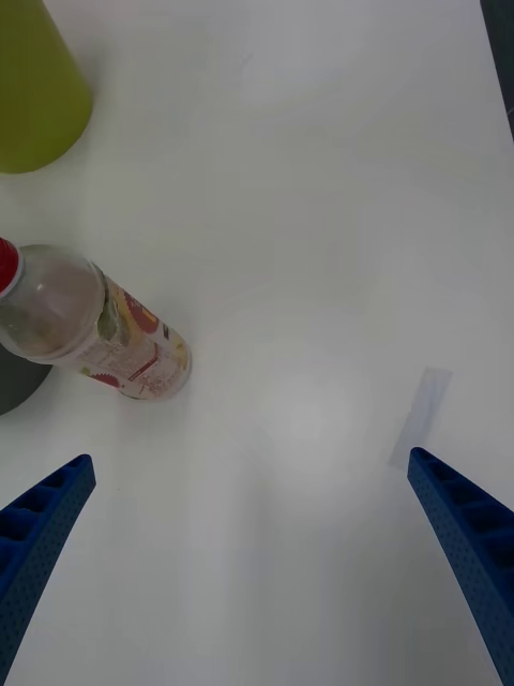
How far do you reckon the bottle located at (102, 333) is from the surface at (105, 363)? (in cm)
3.1 centimetres
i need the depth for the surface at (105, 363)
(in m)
0.268 metres
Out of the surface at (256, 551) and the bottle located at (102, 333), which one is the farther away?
the surface at (256, 551)
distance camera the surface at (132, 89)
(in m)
0.480 metres
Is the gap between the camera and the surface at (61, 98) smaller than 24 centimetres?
no
